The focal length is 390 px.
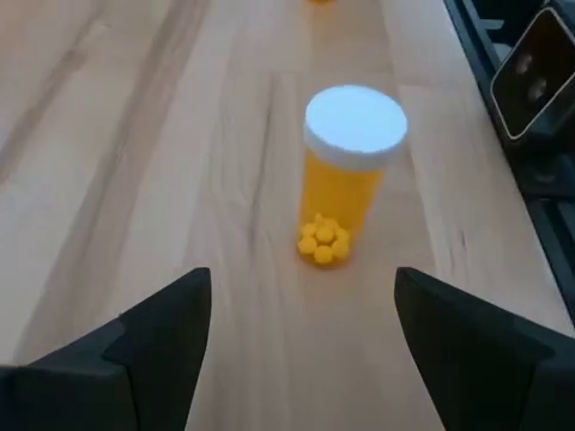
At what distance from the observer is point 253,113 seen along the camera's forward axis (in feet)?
0.636

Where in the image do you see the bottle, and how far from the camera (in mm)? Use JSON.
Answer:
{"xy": [350, 168], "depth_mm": 100}

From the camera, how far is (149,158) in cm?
17.2

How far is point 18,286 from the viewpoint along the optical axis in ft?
0.431

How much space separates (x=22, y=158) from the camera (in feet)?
0.549

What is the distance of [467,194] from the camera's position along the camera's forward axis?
169 millimetres

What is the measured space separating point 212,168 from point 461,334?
0.123m

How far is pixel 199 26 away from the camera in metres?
0.240

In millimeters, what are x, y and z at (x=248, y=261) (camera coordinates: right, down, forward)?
(-15, 17, 143)

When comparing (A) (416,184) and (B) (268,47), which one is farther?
(B) (268,47)

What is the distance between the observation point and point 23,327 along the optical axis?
0.123m

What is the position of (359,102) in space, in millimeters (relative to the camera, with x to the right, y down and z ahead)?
(19, -30, 104)

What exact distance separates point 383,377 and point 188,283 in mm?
70

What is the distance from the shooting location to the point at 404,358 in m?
0.126

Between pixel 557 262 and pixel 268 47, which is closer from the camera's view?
pixel 557 262

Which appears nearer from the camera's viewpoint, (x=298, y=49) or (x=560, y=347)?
(x=560, y=347)

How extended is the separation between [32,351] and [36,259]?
0.116 ft

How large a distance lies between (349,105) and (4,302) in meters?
0.131
